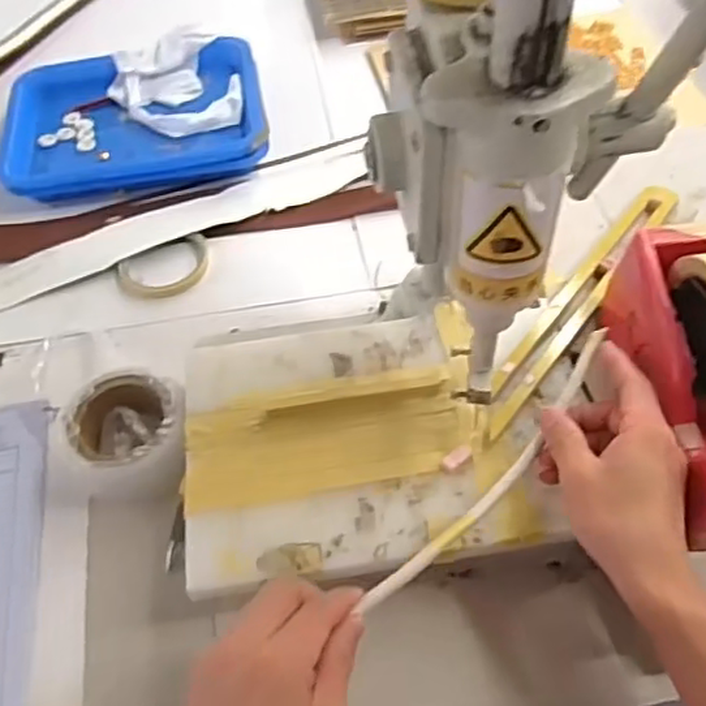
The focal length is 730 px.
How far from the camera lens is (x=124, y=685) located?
1.599ft

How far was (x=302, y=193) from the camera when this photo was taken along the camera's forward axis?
29.81 inches

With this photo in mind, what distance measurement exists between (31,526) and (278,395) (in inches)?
8.54

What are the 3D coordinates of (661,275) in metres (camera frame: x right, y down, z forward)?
(0.206, -0.052, 0.489)

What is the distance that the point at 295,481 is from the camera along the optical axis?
0.512 metres

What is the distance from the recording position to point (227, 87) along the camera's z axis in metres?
0.840

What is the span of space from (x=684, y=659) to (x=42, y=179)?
71.1cm

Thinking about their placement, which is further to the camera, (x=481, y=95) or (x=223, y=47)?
(x=223, y=47)

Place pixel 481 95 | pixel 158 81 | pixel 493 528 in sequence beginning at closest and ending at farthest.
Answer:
pixel 481 95, pixel 493 528, pixel 158 81

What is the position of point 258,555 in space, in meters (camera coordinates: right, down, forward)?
(-0.063, 0.134, 0.483)

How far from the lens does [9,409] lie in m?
0.619

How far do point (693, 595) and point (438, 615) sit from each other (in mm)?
177

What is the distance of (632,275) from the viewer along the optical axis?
1.695 ft

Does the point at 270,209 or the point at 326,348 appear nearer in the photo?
the point at 326,348

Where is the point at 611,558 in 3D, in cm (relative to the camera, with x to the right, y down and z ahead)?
(14.7, 11.6, 41.4)

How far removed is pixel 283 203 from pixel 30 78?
0.340 meters

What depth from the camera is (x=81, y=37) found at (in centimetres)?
95.2

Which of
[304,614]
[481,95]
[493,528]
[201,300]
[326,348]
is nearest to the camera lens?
[481,95]

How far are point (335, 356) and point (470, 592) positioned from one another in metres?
0.201

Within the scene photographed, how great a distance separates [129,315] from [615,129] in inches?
18.32

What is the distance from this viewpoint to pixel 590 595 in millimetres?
512

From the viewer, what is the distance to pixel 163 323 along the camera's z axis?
2.251 ft

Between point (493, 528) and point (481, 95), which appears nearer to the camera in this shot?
point (481, 95)
